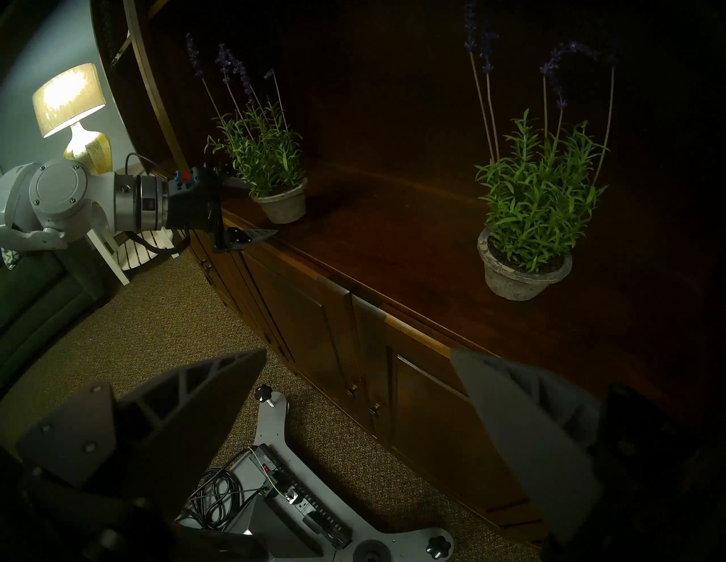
I need to know which of the spot at (327, 212) and the spot at (441, 380) is farther from the camera. Tell me briefly.
Answer:
The spot at (327, 212), I'd say.
What is the true 3D distance from the spot at (327, 212) to the spot at (318, 231)? Answer in a sentence.
Answer:
It's about 62 mm.
Which is at a greater distance from the camera, the spot at (347, 16) or the spot at (547, 347)? Answer in a sentence.
Answer:
The spot at (347, 16) is farther.
Need the closer of the spot at (404, 263) and the spot at (318, 231) to the camera. Tell me briefly.
Answer:
The spot at (404, 263), I think.
Tell me if the spot at (312, 273) is beyond 300 mm from the camera. Write 1 for yes and 0 for no.
Answer:
1
